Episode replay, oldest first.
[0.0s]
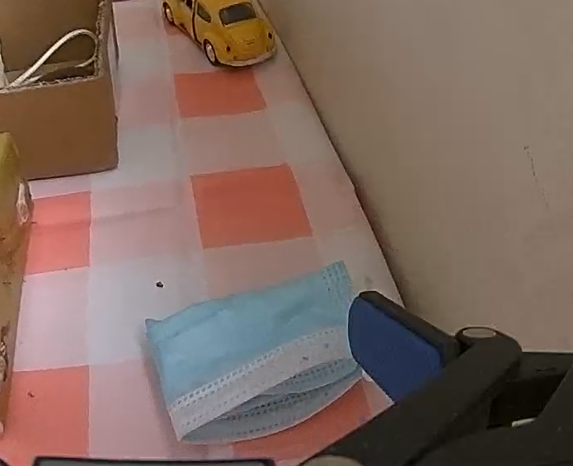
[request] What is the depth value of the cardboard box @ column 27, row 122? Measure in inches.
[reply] 11.8
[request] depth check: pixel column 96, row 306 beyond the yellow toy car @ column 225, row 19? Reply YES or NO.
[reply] NO
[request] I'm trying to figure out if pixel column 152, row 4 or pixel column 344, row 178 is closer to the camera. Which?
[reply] pixel column 344, row 178
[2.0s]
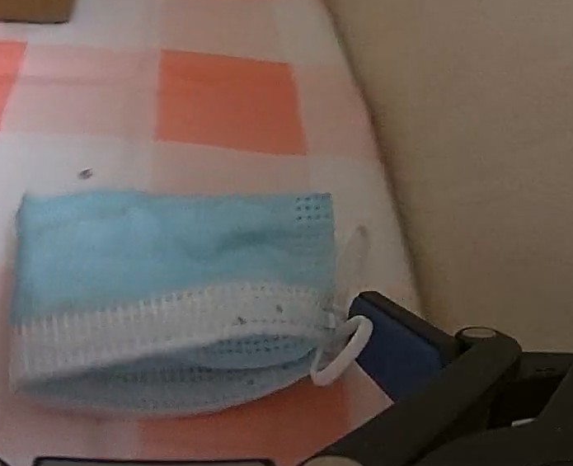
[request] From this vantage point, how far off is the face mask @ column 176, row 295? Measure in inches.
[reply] 5.4
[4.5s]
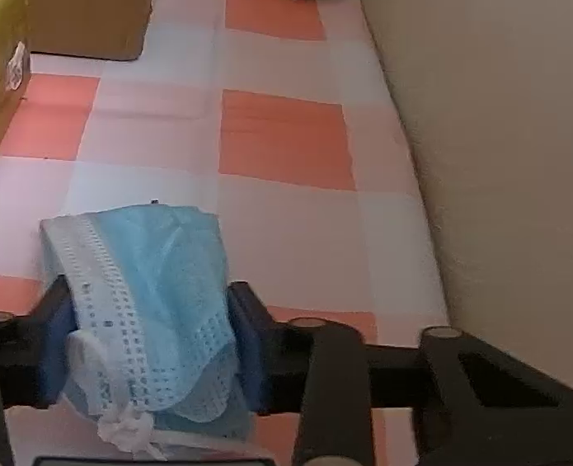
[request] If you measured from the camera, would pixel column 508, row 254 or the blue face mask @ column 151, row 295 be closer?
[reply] blue face mask @ column 151, row 295
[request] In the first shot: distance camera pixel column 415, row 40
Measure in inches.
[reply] 9.3
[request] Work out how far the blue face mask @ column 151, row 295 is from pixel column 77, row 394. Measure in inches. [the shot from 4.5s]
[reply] 1.0
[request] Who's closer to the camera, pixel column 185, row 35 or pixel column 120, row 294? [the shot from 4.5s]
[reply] pixel column 120, row 294
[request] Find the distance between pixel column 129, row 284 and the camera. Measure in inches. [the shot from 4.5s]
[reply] 4.9
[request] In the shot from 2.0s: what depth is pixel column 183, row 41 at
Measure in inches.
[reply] 9.9
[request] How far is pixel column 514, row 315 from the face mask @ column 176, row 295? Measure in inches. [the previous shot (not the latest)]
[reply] 3.5
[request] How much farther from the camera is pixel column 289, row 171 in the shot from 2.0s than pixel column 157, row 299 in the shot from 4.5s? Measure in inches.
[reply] 3.6
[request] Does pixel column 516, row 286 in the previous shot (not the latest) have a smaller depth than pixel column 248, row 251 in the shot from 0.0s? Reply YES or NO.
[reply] YES
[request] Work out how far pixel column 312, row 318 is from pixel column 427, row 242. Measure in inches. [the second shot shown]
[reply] 3.0
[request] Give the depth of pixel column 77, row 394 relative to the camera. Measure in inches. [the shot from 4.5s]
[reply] 4.6
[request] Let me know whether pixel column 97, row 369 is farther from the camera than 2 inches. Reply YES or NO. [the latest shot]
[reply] YES
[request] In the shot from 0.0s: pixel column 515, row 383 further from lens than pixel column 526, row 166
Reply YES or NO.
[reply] NO
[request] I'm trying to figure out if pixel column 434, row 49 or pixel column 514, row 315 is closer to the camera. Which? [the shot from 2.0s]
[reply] pixel column 514, row 315
